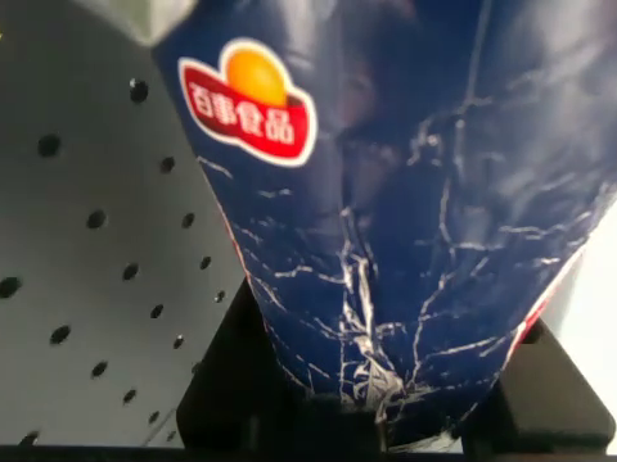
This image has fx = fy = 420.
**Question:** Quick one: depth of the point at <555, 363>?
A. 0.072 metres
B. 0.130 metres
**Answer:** A

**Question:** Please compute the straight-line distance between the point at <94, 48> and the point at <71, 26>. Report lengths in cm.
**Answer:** 0.6 centimetres

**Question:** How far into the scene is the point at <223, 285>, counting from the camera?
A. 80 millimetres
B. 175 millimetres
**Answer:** B

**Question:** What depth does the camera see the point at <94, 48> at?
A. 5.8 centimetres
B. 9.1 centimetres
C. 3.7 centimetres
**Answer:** B

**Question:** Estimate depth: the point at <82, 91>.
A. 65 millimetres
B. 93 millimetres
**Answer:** B

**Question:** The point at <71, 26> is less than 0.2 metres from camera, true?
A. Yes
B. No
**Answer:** A

